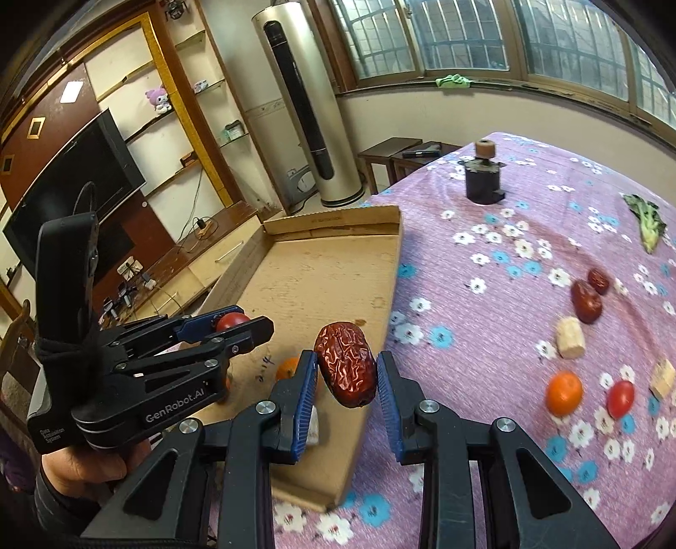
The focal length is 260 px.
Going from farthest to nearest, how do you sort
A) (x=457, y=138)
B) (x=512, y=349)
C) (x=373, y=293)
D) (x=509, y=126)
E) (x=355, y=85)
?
(x=355, y=85)
(x=457, y=138)
(x=509, y=126)
(x=373, y=293)
(x=512, y=349)

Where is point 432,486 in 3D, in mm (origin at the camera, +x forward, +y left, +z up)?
(48, -22, -48)

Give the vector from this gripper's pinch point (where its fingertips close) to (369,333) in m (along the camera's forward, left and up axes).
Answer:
(0.102, -0.021, -0.002)

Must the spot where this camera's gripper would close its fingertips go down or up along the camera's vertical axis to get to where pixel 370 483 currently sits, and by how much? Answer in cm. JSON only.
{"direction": "down", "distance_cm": 10.3}

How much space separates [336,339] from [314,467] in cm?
11.5

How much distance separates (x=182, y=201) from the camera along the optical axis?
1618mm

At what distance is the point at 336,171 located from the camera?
183.2 centimetres

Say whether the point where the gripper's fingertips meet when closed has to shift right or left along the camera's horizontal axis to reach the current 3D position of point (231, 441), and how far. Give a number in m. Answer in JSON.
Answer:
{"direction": "left", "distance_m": 0.034}

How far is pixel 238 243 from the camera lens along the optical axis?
162.8cm

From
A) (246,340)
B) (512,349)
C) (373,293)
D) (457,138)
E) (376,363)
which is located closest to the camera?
(376,363)

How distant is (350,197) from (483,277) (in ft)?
6.264

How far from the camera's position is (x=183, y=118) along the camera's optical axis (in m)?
1.241

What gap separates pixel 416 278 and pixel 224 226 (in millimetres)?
1671

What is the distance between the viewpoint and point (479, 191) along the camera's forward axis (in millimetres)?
324

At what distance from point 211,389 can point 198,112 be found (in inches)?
77.96

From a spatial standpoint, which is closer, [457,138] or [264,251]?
[264,251]

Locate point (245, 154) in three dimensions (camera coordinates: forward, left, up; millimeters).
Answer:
(1706, 764, 1050)

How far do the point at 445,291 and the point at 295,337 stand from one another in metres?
0.157

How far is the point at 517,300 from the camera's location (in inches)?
8.54

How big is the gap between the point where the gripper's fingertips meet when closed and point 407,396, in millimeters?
48

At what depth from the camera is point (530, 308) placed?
0.206m

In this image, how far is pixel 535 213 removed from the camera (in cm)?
28.9

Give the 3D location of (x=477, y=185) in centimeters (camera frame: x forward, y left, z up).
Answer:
(31.9, -19.2, 15.2)

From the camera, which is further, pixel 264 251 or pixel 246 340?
pixel 264 251

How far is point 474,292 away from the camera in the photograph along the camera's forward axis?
23.9 cm

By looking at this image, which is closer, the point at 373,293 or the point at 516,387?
the point at 516,387

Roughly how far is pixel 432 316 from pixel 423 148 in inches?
52.73
